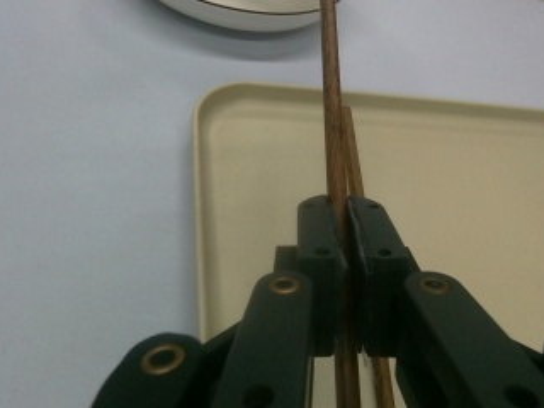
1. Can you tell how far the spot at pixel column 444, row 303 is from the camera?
Looks like 6.4 cm.
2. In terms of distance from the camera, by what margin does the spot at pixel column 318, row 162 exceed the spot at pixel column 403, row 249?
13.3 cm more distance.
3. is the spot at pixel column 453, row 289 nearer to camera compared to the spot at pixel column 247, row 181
Yes.
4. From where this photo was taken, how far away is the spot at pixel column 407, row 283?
Roughly 7.1 cm from the viewpoint.
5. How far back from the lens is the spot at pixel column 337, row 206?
The camera is 11.0 cm from the spot at pixel column 337, row 206.
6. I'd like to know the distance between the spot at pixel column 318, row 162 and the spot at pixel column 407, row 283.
roughly 14.5 cm
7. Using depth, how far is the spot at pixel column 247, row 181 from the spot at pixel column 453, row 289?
Roughly 13.7 cm in a straight line.
